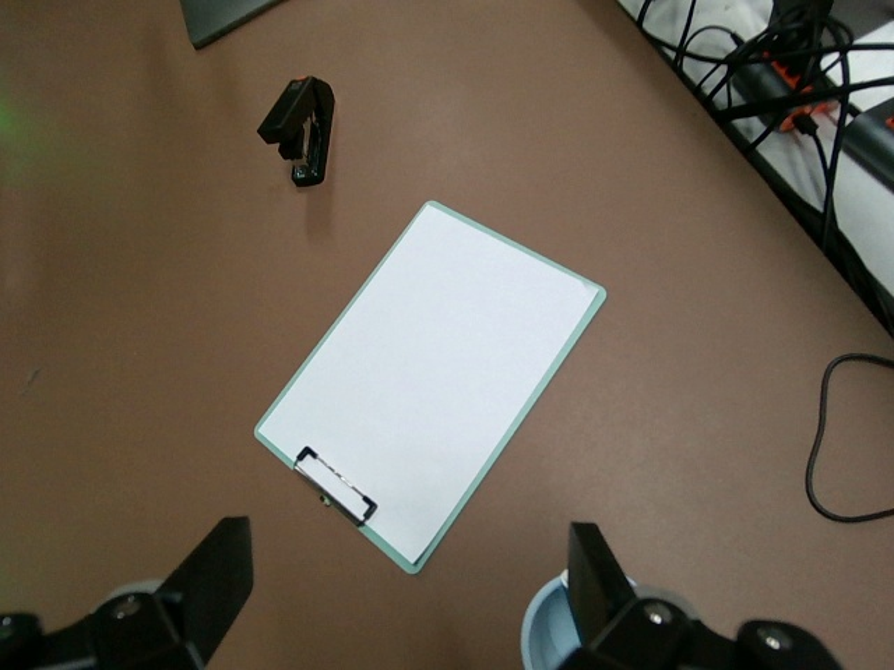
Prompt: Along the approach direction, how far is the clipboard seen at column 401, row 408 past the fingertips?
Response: 34.7 cm

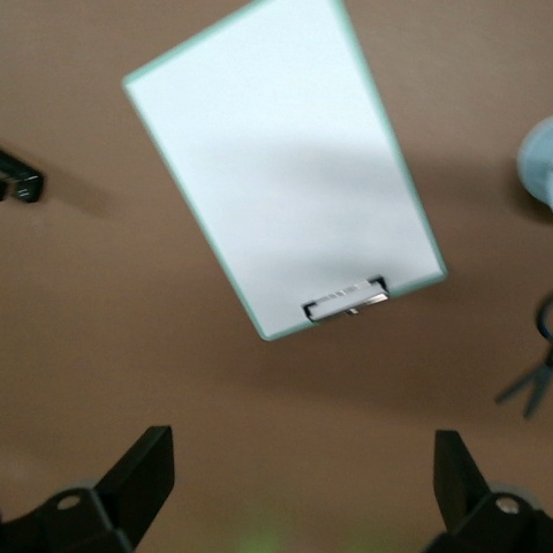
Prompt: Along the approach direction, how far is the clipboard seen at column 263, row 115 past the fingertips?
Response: 29.2 cm

